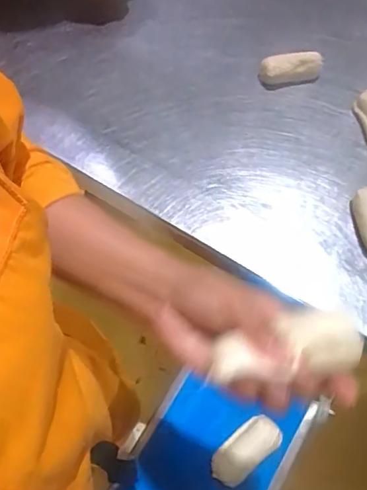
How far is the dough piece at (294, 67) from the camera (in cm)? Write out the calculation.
Edge pixels: (258, 74), (323, 65)
Physical size ≈ 10.0 cm
Size in pixels = √((323 − 258)² + (74 − 65)²) = 66 px
Focal length ≈ 470 px
Depth = focal length × physical size ÷ size in pixels = 470 × 10.0 ÷ 66 = 71.2 cm
